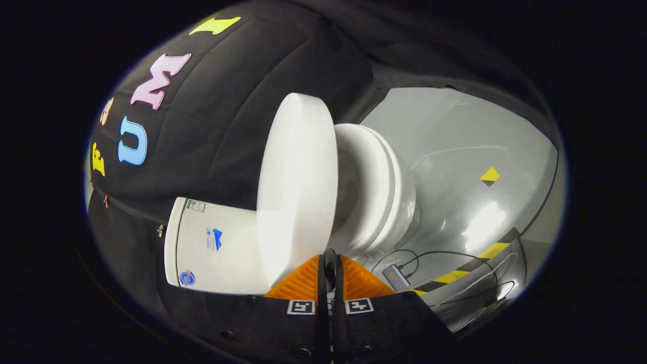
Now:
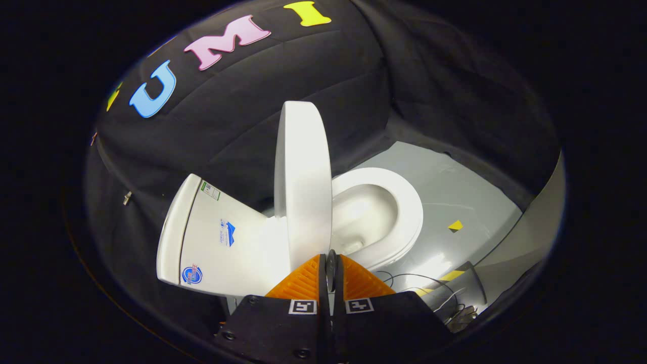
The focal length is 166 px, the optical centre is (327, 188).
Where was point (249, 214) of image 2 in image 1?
[237, 215]
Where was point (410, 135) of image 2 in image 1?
[402, 78]
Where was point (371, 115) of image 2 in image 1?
[344, 71]
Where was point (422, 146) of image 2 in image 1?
[420, 87]
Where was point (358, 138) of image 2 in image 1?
[344, 100]
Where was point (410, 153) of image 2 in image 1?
[410, 97]
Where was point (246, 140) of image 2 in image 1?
[228, 145]
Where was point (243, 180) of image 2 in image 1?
[248, 180]
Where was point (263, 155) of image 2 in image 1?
[252, 152]
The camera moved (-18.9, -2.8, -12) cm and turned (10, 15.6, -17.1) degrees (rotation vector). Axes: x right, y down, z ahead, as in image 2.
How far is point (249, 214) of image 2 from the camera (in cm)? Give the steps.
Match in image 1: (237, 215)
Lens distortion: too large to triangulate
Estimated depth ≈ 48.0 cm
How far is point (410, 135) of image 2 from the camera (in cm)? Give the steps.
Match in image 1: (402, 78)
Lens distortion: too large to triangulate
Estimated depth ≈ 100.0 cm
